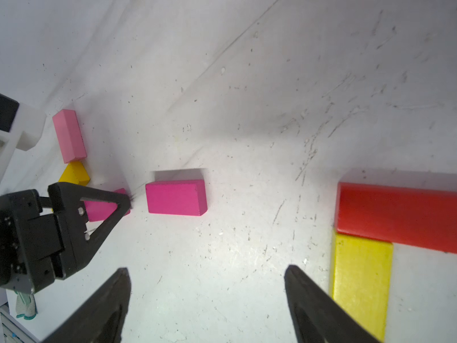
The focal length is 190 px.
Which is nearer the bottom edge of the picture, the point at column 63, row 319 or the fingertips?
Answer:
The point at column 63, row 319 is nearer the bottom of the picture than the fingertips.
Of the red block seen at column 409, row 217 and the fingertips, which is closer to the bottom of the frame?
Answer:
The fingertips are closer to the bottom edge than the red block seen at column 409, row 217.
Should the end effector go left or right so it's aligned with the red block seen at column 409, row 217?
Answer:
Looks like right.
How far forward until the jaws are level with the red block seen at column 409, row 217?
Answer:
Roughly 24 millimetres.
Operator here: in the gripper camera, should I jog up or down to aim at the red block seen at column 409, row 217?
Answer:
Direction: up.
